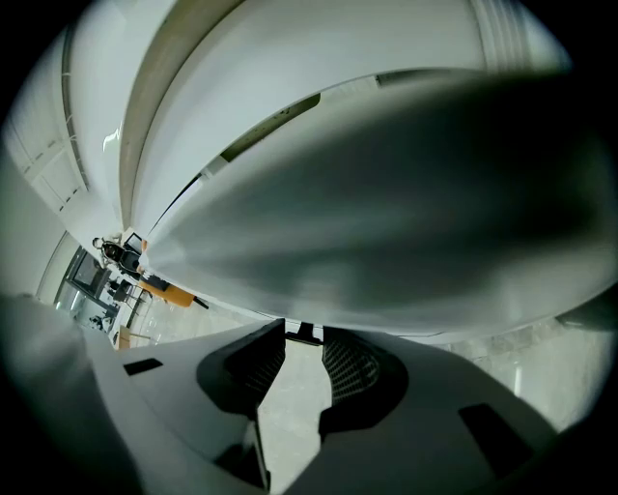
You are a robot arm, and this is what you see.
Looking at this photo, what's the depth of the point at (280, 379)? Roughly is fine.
20in
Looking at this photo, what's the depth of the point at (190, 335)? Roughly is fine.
35in
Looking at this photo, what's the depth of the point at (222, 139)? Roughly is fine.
4in
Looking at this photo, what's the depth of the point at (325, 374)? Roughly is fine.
19in
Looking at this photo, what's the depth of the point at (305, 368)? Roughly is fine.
20in
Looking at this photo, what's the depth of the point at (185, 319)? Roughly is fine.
41in
